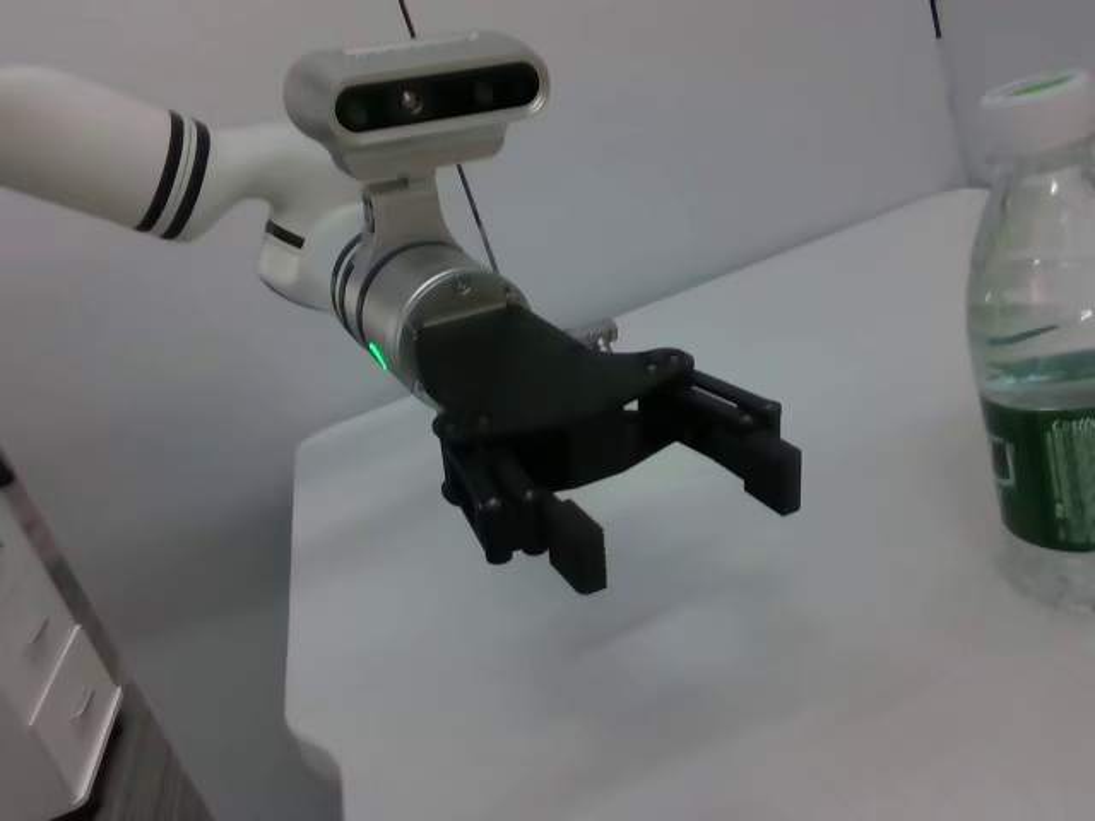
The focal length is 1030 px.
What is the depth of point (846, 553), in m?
0.445
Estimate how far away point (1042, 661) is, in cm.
35.0
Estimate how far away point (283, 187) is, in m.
0.485
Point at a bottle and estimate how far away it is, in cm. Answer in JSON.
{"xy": [1046, 341], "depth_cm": 32.5}
